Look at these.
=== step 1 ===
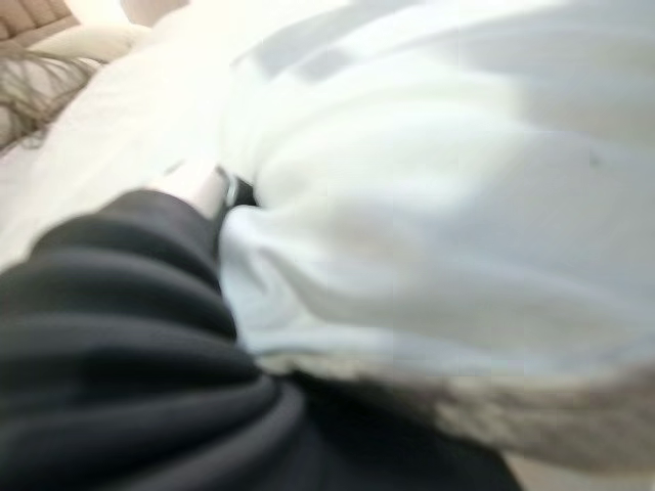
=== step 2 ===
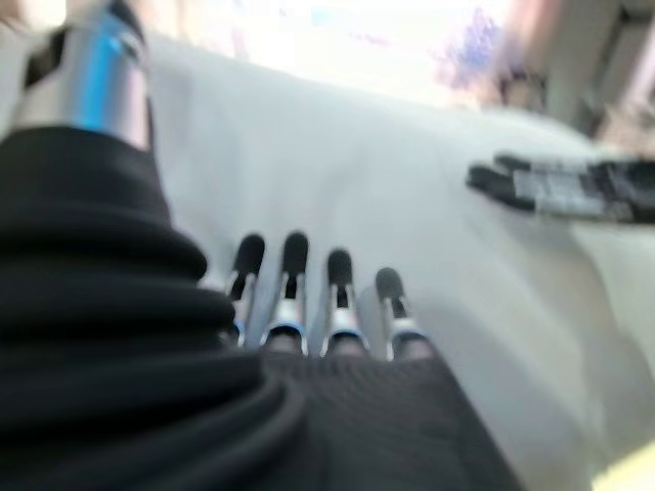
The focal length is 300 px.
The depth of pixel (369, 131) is 232 millimeters.
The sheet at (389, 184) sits 205 millimeters from the camera.
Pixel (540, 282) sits 185 millimeters from the camera.
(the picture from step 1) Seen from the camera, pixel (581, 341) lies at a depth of 64 millimeters.
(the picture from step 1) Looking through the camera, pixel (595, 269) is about 70 millimeters away.
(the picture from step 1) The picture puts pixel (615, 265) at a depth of 69 millimeters.
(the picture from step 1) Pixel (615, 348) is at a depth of 61 millimeters.
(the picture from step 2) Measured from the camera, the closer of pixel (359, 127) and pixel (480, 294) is pixel (480, 294).
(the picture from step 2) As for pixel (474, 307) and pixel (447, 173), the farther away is pixel (447, 173).
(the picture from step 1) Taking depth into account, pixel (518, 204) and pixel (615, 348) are 38 millimeters apart.
